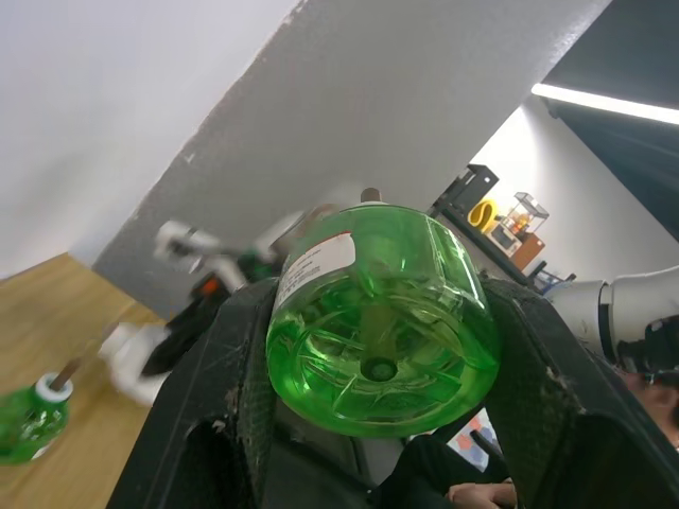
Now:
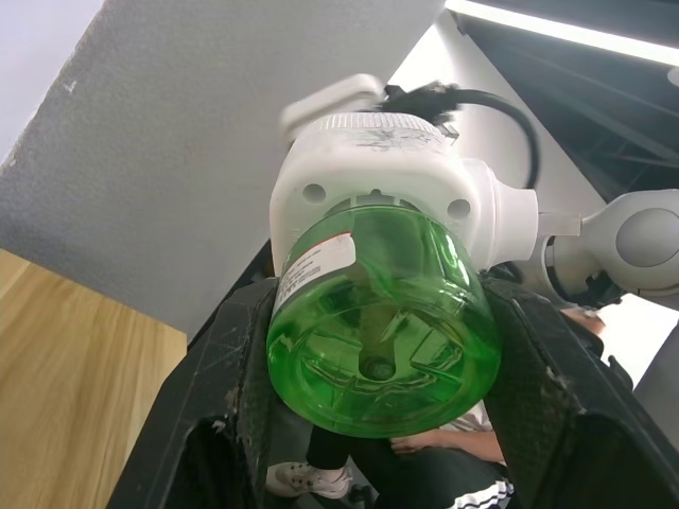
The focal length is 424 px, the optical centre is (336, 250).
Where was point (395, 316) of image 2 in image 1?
moved
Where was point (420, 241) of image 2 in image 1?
on the gripper
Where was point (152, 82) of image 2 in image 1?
[255, 156]
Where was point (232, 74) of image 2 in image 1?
[323, 151]
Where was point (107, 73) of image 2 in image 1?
[220, 148]
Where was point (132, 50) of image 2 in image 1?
[242, 130]
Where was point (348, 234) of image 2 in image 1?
on the gripper
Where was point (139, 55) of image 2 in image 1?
[247, 134]
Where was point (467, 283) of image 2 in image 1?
on the gripper
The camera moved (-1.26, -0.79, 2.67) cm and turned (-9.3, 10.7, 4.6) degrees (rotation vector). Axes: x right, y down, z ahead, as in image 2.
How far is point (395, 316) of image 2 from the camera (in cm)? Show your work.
In image 1: it moved, so can't triangulate
Depth by eye ≈ 7.3 cm
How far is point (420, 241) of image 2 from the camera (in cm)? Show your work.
In image 1: it moves with the camera, so can't triangulate
Depth by eye ≈ 8.1 cm
